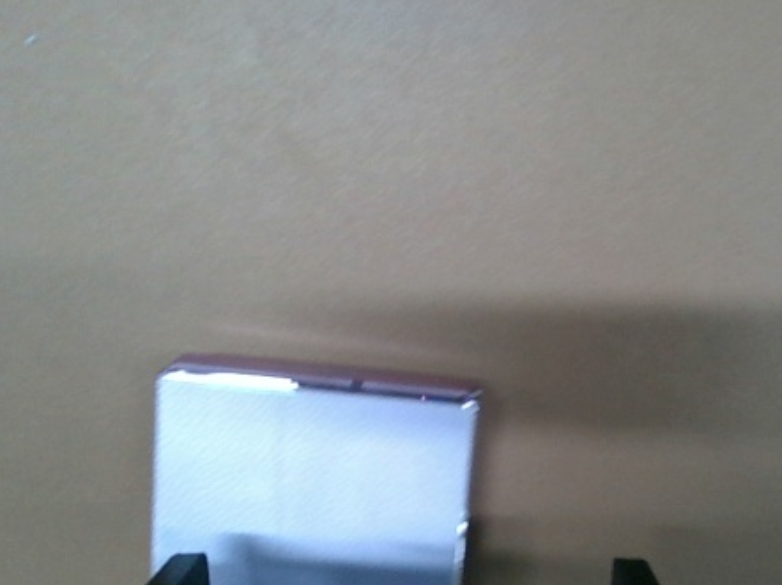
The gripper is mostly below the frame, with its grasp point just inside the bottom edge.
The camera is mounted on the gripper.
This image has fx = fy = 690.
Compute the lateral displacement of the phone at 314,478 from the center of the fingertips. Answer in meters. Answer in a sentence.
To be in line with the phone at 314,478, the fingertips should slide 0.024 m to the left.

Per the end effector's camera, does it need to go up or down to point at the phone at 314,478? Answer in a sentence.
From the wrist cam's viewpoint, getting the tool on the phone at 314,478 means going up.

